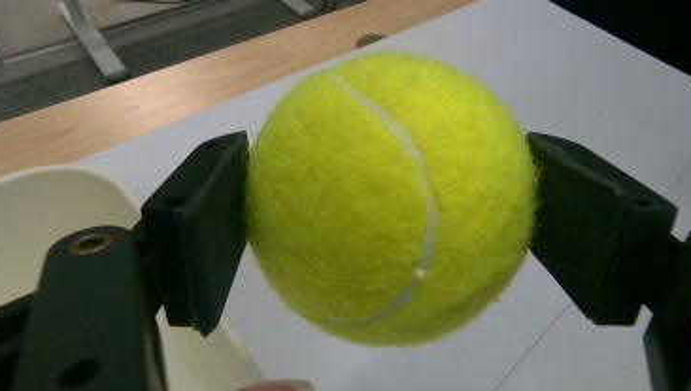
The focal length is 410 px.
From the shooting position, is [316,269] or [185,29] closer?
[316,269]

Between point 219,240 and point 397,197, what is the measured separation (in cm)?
4.3

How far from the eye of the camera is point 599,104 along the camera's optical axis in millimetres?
405

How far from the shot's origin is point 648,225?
0.07 m

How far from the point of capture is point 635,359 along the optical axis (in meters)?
0.24

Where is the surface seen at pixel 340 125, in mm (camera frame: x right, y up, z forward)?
(-1, 11, 64)

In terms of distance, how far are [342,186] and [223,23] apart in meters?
1.81

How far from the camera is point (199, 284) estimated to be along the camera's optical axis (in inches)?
3.06

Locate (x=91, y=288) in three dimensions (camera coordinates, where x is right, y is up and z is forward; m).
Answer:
(-0.039, -0.014, 0.064)

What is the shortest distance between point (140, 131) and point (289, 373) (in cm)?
25.3

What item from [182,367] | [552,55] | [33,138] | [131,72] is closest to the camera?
[182,367]

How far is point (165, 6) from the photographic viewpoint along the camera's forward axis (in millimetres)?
1694

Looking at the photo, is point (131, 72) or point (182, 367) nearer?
point (182, 367)

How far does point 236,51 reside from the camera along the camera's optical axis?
44.5 cm

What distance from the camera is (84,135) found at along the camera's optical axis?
35.5 centimetres

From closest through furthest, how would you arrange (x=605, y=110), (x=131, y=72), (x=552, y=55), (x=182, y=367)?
1. (x=182, y=367)
2. (x=605, y=110)
3. (x=552, y=55)
4. (x=131, y=72)

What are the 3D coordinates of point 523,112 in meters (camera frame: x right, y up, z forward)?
(0.170, 0.079, 0.384)

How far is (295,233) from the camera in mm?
68

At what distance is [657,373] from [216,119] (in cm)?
33.5

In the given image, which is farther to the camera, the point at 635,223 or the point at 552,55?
the point at 552,55

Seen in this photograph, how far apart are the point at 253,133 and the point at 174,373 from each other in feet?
0.62

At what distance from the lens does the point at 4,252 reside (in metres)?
0.20

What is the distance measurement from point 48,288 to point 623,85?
52.2 cm
